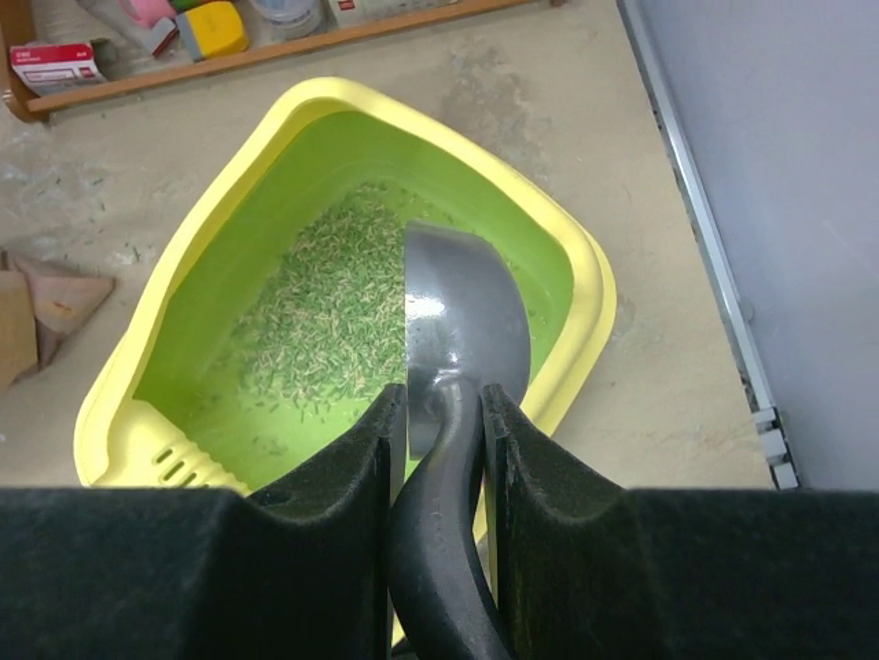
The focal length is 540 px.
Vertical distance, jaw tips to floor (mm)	305
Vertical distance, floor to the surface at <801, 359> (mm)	21
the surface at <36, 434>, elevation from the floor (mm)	0
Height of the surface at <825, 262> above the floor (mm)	81
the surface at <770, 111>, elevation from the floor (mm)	81
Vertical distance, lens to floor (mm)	456
